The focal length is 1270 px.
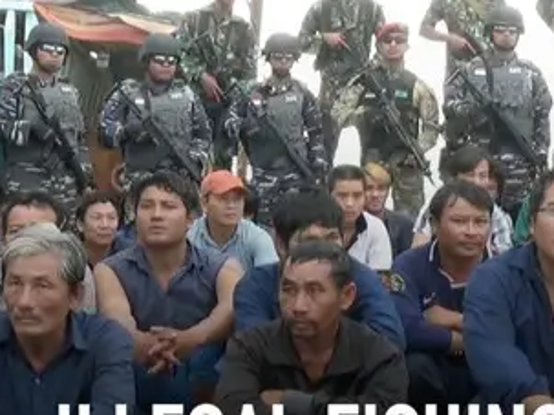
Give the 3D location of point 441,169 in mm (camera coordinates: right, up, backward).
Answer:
(897, 209, -6890)

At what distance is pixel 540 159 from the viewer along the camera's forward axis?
26.9 feet

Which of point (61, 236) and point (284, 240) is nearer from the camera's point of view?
point (61, 236)

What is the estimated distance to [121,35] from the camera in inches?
456

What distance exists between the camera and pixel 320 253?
3.60 meters

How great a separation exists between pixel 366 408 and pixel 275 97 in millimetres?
5060

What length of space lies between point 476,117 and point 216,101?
197cm

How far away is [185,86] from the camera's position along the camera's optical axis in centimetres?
818

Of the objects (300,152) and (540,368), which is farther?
(300,152)

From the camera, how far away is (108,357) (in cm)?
348

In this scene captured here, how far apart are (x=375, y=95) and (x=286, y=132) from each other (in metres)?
0.69

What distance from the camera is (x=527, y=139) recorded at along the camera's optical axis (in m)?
8.16

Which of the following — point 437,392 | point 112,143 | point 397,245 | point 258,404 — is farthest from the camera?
point 112,143

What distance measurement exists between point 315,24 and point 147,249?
178 inches

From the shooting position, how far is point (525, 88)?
817cm

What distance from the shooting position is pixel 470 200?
178 inches

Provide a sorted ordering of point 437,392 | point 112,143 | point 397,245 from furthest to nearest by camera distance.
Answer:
point 112,143 → point 397,245 → point 437,392

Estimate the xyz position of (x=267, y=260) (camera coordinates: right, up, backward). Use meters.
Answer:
(-0.04, -0.22, -5.36)

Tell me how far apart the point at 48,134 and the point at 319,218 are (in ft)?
12.3

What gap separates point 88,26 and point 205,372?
24.4 ft

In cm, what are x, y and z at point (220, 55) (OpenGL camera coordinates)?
(-41, 110, -921)

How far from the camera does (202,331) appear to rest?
4461 mm

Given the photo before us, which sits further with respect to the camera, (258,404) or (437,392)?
(437,392)
